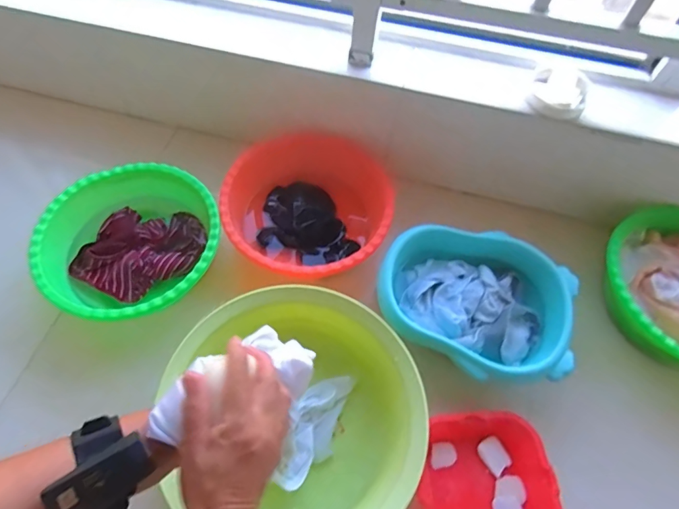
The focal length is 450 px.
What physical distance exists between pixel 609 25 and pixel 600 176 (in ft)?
0.887

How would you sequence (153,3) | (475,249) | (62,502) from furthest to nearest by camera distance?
(153,3) → (475,249) → (62,502)

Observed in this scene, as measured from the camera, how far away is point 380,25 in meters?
0.791

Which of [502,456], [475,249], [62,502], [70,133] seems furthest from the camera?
[70,133]

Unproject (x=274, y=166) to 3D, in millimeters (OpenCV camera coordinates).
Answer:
(-132, -176, 877)

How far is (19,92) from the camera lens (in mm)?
1100

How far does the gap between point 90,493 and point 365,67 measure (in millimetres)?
731

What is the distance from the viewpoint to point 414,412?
23.90 inches

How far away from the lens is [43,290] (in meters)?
0.680

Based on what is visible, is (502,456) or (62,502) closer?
(62,502)

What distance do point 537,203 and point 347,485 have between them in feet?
2.200

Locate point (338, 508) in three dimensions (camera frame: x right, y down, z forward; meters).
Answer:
(-0.003, 0.350, 0.623)

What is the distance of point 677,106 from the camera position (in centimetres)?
79.4

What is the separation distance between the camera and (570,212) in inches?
37.00

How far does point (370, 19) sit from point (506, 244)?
43.5 centimetres

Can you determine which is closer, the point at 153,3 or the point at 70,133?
the point at 153,3

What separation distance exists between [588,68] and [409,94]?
1.083ft

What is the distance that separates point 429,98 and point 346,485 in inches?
25.07

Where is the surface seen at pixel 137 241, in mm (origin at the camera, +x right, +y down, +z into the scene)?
(-371, -25, 798)

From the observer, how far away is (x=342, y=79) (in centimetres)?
80.4

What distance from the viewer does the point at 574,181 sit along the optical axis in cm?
86.5

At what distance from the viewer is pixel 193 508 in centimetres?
32.1

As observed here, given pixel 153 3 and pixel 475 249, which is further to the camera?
pixel 153 3
